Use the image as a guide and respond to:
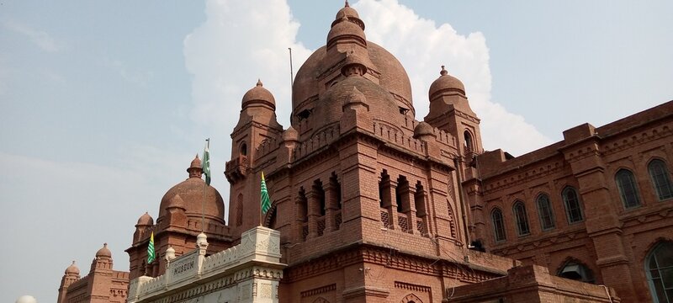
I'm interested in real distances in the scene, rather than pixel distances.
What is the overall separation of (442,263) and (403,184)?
285 centimetres

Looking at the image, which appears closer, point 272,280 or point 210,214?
point 272,280

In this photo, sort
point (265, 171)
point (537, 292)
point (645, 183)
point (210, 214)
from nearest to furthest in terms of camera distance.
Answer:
point (537, 292)
point (645, 183)
point (265, 171)
point (210, 214)

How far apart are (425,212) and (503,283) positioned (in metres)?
3.79

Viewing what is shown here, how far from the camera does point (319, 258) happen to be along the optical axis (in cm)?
1581

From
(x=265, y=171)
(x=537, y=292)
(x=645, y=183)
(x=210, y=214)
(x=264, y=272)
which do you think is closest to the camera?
(x=537, y=292)

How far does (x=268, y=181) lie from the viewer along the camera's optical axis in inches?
792

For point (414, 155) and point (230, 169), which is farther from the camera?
point (230, 169)

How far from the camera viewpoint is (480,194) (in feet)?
78.6

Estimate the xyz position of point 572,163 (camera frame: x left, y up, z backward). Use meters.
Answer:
(-9.41, -0.49, -20.75)

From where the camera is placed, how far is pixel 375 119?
735 inches

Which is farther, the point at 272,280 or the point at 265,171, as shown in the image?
the point at 265,171

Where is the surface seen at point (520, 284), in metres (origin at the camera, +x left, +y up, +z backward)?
(-4.95, -3.59, -14.01)

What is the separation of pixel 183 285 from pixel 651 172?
57.7 feet

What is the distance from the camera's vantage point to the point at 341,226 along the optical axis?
1570cm

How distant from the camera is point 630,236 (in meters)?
18.9

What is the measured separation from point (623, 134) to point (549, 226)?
4684 millimetres

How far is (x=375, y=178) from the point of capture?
16.2 metres

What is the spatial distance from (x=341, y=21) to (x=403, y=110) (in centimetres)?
551

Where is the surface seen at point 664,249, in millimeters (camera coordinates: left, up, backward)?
(-11546, -3453, -18328)

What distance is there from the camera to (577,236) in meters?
20.3

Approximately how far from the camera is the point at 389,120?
1964cm

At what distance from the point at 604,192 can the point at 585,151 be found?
1.77 meters
